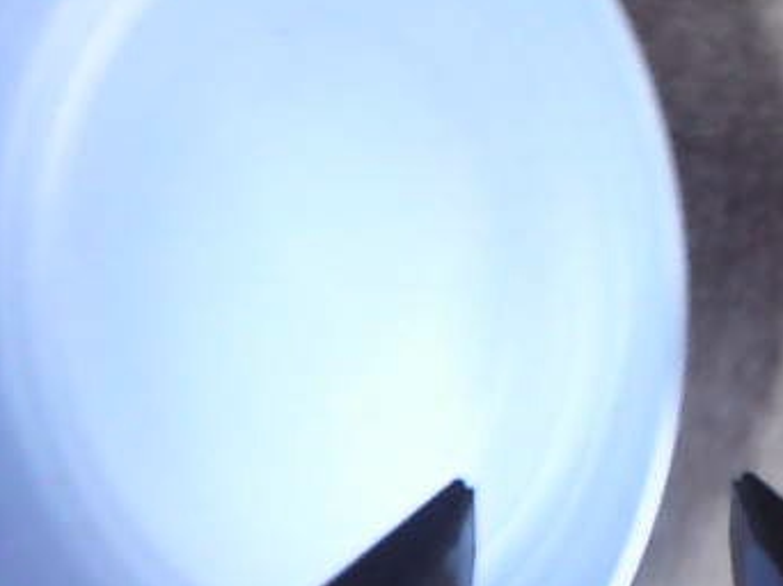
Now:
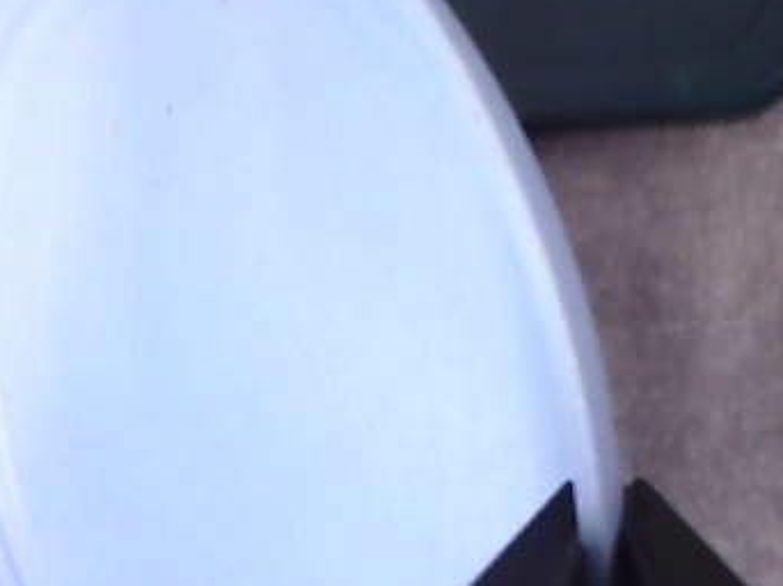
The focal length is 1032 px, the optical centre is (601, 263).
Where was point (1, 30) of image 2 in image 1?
out of view
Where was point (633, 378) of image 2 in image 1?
[737, 86]
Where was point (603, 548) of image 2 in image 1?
on the gripper
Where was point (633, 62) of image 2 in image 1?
out of view
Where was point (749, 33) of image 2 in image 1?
out of view
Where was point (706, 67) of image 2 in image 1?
out of view
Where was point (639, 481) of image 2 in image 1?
on the gripper
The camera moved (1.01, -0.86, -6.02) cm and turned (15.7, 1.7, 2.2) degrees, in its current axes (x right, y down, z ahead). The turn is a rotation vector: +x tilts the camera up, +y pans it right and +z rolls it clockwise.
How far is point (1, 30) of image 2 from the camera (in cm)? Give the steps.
In image 1: out of view, so can't triangulate
Estimated depth: about 18.5 cm
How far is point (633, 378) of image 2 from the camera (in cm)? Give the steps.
In image 1: (737, 86)
Lens distortion: small
With the camera's turn undone = (737, 86) rotated by (-15.7, -1.7, -2.2) degrees = (703, 367)
Disparity in x = 703 - 633 = 70 px
Pixels from centre = 703 - 601 = 102 px
Depth = (focal length * move right - pixels from centre * move ahead) / disparity = (1032 * 1.01 - 102 * (-6.02)) / 70 = (1042.32 - (-614.04)) / 70 = 1656.36 / 70 = 23.7 cm
